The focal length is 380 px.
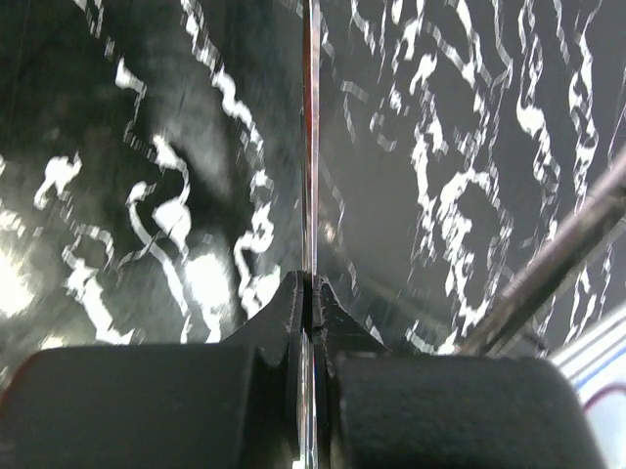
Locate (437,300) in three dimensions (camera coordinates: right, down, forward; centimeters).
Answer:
(8.8, 4.5, 27.2)

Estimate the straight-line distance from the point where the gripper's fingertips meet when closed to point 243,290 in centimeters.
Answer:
6.4

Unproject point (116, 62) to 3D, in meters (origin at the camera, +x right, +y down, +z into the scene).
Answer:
(-0.079, -0.070, 0.150)

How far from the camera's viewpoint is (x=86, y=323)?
0.172 metres

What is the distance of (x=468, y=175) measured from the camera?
251 mm

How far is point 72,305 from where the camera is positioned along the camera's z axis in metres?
0.167

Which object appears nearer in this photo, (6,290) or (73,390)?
(73,390)

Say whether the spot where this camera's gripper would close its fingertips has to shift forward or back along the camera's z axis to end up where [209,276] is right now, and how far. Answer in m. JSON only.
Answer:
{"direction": "forward", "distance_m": 0.042}

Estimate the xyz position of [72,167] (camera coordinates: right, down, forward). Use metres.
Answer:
(-0.098, -0.029, 0.153)

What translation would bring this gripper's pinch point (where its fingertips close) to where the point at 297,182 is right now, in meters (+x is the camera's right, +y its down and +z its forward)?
(-0.007, -0.048, 0.049)

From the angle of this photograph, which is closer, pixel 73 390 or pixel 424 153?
pixel 73 390

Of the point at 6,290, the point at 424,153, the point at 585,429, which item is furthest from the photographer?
the point at 424,153

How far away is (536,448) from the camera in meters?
0.029

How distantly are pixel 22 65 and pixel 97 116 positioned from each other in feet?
0.091

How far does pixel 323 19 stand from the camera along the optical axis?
181 mm

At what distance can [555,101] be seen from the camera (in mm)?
269

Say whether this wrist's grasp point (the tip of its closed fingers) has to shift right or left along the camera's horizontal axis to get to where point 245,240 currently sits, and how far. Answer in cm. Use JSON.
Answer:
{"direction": "left", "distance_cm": 3.3}

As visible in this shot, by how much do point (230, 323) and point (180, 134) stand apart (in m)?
0.100

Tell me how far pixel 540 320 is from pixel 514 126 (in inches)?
7.34

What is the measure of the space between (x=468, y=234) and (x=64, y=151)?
24.0cm

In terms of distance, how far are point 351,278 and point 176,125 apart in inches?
5.08

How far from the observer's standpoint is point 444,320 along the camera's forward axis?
0.925 ft

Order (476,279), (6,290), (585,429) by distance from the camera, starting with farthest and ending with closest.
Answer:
(476,279) > (6,290) > (585,429)

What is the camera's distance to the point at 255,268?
7.94 inches

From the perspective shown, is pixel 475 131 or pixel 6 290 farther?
pixel 475 131

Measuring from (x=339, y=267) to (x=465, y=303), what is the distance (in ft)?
0.395

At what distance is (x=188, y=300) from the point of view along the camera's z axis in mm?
190
